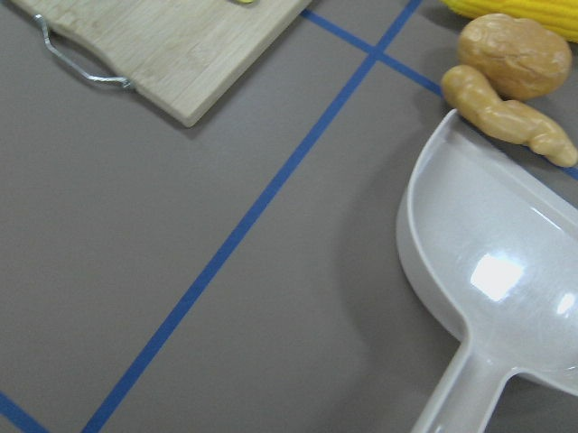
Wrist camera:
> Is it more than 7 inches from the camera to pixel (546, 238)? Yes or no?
yes
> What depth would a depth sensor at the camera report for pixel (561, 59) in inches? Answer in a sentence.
Its depth is about 13.3 inches.
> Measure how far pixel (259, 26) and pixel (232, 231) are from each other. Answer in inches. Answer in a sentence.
I get 7.3 inches.
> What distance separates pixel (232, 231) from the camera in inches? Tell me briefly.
Roughly 13.0 inches from the viewpoint.
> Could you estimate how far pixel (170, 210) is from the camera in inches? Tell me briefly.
Around 13.1 inches.
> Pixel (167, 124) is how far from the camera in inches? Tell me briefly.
Around 13.9 inches.
